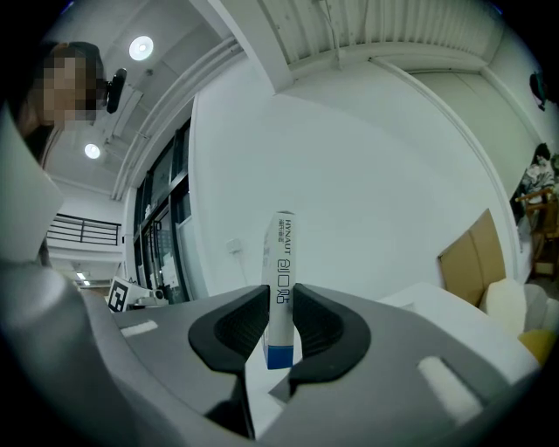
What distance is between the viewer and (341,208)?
646 mm

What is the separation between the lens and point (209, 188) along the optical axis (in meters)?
1.020

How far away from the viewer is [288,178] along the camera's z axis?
775 mm

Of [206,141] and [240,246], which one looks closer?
[240,246]

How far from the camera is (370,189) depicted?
60.4cm

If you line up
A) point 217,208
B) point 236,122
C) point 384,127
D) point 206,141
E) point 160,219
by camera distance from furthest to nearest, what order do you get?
point 160,219 > point 206,141 > point 236,122 > point 217,208 > point 384,127

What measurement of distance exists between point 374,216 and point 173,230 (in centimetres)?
228.1

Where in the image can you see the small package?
(281, 257)

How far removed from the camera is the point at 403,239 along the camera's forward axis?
0.511 meters

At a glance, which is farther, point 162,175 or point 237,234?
point 162,175

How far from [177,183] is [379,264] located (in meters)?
2.515

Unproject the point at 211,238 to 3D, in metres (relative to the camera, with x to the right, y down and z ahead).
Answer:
(-0.532, 0.139, 0.923)

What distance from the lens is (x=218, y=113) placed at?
1230 mm

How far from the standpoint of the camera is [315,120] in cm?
77.2

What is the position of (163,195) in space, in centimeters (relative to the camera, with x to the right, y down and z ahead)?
(-208.2, -42.8, 184.0)

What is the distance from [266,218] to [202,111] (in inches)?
80.68

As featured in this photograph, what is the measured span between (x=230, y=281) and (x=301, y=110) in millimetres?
1346

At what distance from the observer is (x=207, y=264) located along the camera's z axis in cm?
89.0
